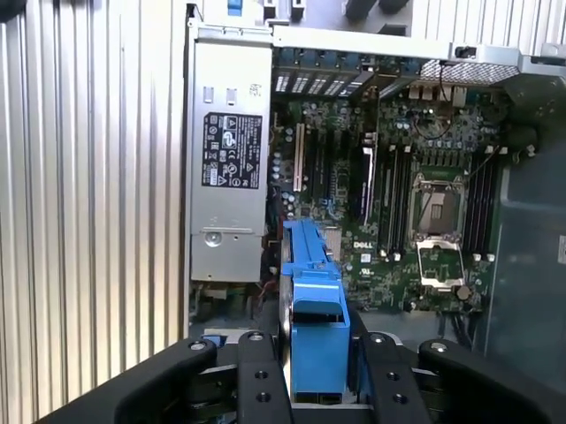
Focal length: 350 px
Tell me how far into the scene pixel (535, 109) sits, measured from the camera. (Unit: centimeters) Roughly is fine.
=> 42 centimeters
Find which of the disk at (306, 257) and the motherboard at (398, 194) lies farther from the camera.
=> the motherboard
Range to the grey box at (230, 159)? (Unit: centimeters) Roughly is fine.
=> 31 centimeters
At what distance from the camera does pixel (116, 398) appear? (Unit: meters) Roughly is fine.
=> 0.08 meters
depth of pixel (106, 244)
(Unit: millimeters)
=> 476 millimeters
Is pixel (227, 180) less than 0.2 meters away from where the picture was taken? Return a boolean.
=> false
